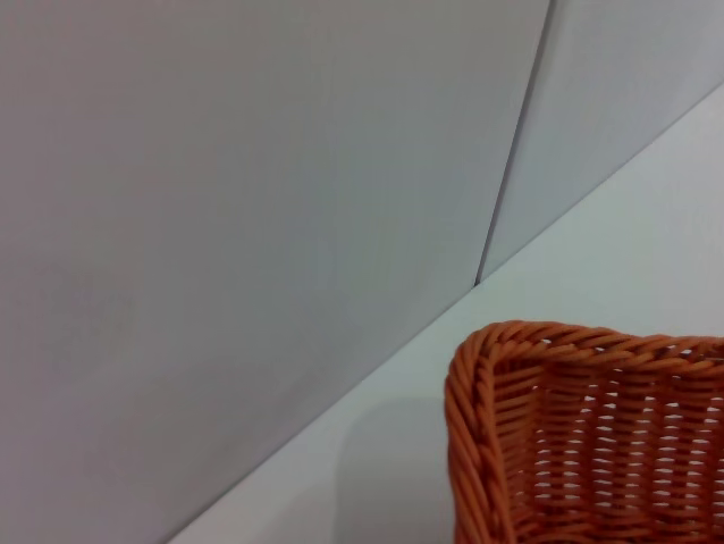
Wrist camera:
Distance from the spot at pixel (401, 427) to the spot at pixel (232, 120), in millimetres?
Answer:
185 millimetres.
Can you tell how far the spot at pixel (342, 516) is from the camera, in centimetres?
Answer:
28.5 centimetres.
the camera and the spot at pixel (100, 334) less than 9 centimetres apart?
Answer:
No.
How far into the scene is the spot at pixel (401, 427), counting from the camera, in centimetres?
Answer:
31.7 centimetres.
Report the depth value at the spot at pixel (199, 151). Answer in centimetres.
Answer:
17.4 centimetres.
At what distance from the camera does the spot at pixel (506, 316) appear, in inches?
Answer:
14.6 inches.
